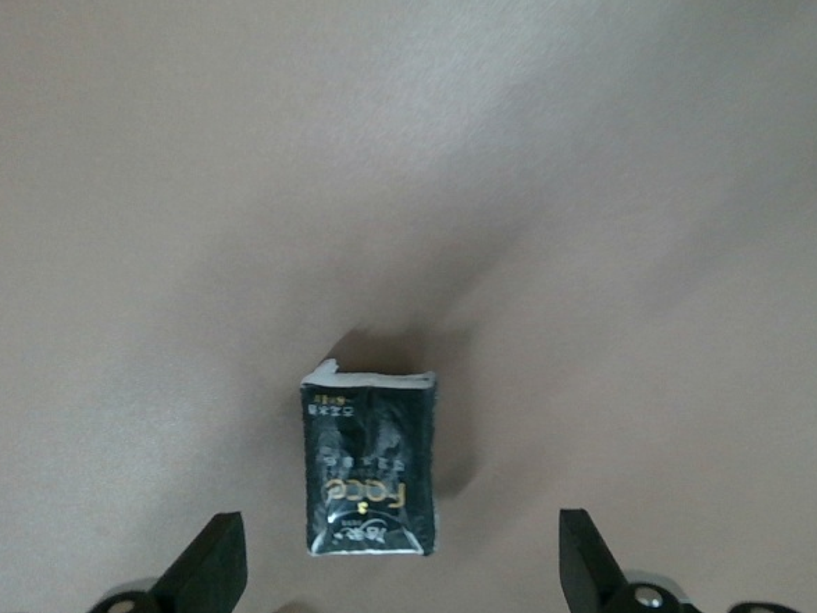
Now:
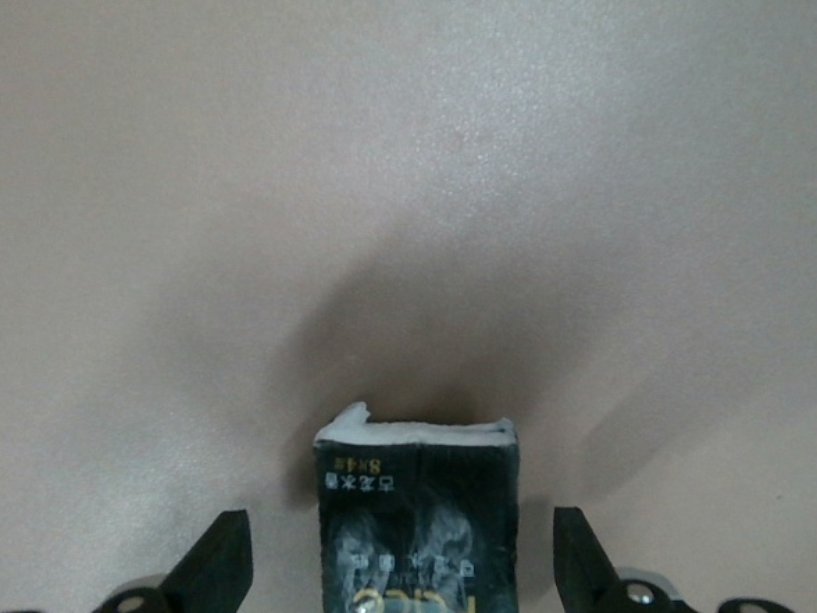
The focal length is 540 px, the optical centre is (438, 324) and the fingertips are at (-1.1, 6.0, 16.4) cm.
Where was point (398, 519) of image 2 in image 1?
[355, 434]
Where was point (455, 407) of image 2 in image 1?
[397, 361]
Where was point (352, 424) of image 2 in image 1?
[326, 373]
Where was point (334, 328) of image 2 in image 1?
[313, 305]
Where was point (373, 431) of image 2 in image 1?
[340, 378]
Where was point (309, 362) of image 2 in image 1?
[295, 329]
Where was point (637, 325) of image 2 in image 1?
[532, 289]
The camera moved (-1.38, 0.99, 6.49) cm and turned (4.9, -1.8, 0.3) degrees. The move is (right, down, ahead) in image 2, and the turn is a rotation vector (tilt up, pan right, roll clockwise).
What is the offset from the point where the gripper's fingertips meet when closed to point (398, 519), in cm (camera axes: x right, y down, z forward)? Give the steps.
Match in image 1: (355, 434)
Lens distortion: small
With the camera's turn undone = (355, 434) rotated by (-4.9, 1.8, -0.3) degrees = (371, 483)
Disparity in y = 483 − 519 = -36 px
Pixels from centre = 483 − 324 = 159 px
Depth = (focal length × move down − pixels from centre × move ahead) / disparity = (540 × 0.99 − 159 × 6.49) / (-36) = (534.6 − 1031.91) / (-36) = -497.31 / (-36) = 13.8 cm
Right of the camera = (x − centre x) × depth / focal length = (398 − 438) × 13.8 / 540 = -1.0 cm
Down from the camera = (y − centre y) × depth / focal length = (519 − 324) × 13.8 / 540 = 5.0 cm
From the fingertips = (right, down, depth) − fingertips = (-1.0, 5.0, 13.8) − (-1.1, 6.0, 16.4) = (0.1, -1.0, -2.6) cm
If I closed now, would that point be between the fingertips? maybe
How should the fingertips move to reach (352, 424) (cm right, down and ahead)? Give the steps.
Match in image 1: (326, 373)
Lens distortion: small
With the camera's turn undone = (326, 373) rotated by (-4.9, 1.8, -0.3) degrees = (343, 420)
Disparity in x = 343 − 352 = -9 px, too small to triangulate
Estimated depth ≈ 14.8 cm
Right of the camera = (x − centre x) × depth / focal length = (352 − 438) × 14.8 / 540 = -2.4 cm
Down from the camera = (y − centre y) × depth / focal length = (424 − 324) × 14.8 / 540 = 2.7 cm
From the fingertips = (right, down, depth) − fingertips = (-2.4, 2.7, 14.8) − (-1.1, 6.0, 16.4) = (-1.3, -3.3, -1.6) cm
If I closed now, would that point be between the fingertips? no
